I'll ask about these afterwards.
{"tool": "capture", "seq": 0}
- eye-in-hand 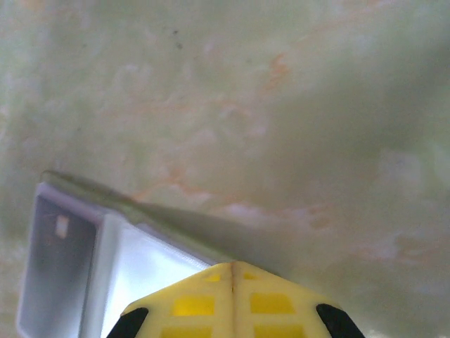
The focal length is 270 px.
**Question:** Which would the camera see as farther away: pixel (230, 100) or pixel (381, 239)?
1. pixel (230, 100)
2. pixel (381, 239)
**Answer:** 1

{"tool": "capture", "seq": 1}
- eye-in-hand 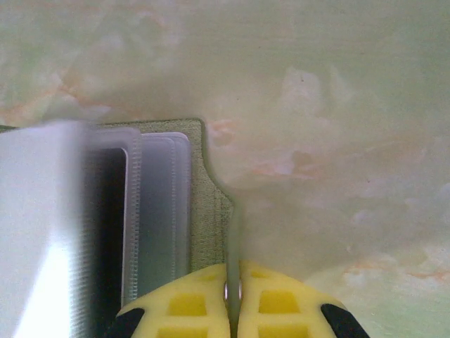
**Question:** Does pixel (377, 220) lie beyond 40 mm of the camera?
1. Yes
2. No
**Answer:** 1

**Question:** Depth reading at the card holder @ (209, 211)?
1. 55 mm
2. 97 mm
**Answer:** 2

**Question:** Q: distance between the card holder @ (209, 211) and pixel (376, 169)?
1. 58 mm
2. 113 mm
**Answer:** 1

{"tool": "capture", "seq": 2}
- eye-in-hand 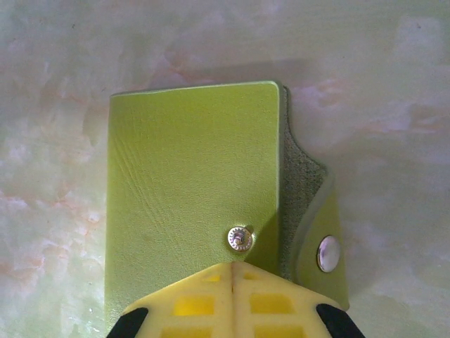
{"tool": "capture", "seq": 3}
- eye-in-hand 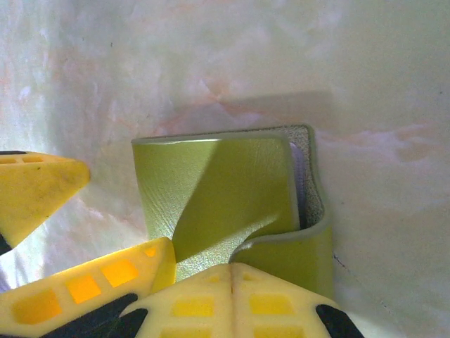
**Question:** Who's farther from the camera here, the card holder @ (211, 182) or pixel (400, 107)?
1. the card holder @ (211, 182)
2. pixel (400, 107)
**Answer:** 1

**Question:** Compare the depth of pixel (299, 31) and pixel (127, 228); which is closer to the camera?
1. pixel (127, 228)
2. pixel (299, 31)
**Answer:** 2

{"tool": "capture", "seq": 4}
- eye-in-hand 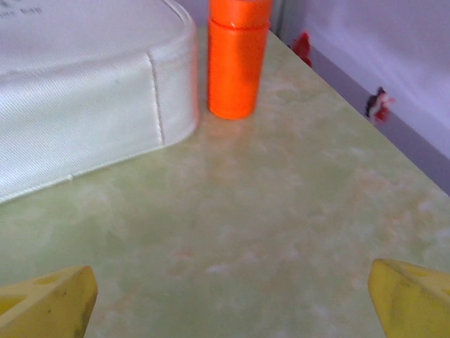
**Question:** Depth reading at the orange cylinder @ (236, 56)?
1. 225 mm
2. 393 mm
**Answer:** 1

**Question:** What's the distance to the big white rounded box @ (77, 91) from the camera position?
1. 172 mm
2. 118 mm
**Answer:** 1

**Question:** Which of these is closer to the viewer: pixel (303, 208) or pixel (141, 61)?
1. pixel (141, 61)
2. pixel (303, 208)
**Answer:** 1

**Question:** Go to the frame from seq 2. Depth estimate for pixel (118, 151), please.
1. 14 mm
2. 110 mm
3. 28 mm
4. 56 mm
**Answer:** 2

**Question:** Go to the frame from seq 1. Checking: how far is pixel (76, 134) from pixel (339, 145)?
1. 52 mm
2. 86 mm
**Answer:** 2

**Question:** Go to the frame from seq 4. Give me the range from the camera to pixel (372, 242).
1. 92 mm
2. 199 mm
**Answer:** 2

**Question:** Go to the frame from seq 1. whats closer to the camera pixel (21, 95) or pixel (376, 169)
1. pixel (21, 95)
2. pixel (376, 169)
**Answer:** 2

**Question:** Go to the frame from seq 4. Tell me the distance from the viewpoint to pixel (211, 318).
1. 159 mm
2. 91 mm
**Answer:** 1

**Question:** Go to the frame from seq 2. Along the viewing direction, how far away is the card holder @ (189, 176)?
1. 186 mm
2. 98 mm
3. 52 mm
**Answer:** 2

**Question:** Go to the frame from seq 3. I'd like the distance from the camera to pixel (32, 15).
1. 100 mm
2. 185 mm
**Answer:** 2

